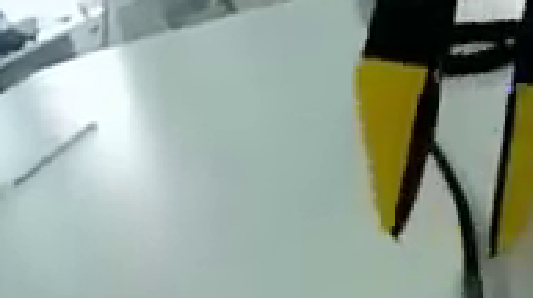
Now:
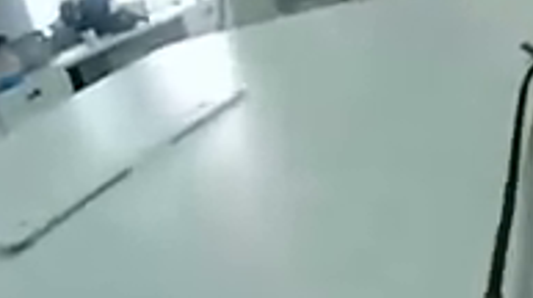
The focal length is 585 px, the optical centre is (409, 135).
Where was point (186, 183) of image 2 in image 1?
[21, 232]
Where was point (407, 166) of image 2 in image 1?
[223, 215]
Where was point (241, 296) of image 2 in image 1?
out of view
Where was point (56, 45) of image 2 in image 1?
out of view
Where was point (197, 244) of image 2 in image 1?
out of view
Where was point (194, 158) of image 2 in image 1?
[34, 203]
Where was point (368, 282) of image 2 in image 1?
out of view
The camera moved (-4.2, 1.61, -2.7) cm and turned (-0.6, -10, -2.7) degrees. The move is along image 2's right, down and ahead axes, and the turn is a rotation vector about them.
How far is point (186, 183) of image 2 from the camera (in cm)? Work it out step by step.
Match in image 1: (21, 232)
Lens distortion: too large to triangulate
Depth ≈ 37.6 cm
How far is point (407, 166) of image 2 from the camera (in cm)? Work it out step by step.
Match in image 1: (223, 215)
Lens distortion: too large to triangulate
Depth ≈ 30.9 cm
